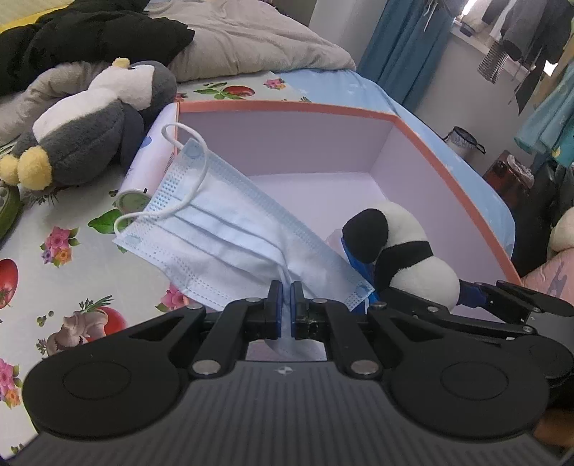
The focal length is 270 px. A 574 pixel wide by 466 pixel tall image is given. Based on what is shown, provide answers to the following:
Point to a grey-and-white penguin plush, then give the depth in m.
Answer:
(93, 122), 0.236 m

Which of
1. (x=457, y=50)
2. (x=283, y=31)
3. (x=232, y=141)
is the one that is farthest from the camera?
(x=457, y=50)

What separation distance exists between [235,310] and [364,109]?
0.328 m

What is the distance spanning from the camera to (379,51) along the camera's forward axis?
1866 millimetres

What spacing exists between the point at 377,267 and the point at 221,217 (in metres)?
0.114

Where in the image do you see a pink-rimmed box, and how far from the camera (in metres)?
[287,106], 0.295 metres

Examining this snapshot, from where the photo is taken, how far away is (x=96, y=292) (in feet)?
0.729

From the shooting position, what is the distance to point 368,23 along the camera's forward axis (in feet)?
5.452

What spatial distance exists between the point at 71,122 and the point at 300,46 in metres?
0.652

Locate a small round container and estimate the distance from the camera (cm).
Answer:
(135, 199), 25.8 cm

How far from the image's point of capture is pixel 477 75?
1.405m

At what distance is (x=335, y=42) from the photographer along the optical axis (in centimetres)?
169.3

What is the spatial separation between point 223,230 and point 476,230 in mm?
277

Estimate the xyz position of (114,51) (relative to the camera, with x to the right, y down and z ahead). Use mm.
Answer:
(-309, -313, 331)

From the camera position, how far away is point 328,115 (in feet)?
1.057

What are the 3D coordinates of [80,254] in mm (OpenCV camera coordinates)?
(-236, 34, 238)

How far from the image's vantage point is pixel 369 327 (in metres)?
0.089

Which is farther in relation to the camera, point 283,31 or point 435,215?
point 283,31

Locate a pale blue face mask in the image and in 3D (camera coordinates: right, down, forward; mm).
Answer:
[215, 229], at (-41, 3, 152)

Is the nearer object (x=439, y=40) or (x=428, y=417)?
(x=428, y=417)

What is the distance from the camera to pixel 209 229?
150 millimetres
